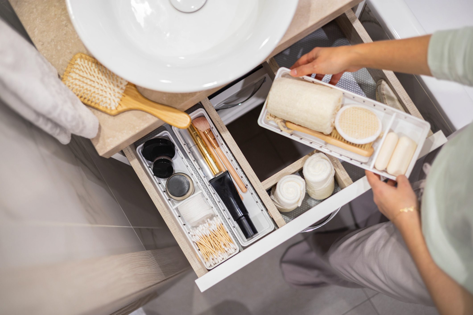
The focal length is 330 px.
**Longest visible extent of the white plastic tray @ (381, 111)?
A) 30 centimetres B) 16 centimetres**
A

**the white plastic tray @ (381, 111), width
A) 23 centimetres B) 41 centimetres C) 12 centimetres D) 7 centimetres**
C

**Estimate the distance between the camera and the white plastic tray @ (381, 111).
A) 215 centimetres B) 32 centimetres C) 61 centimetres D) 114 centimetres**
C

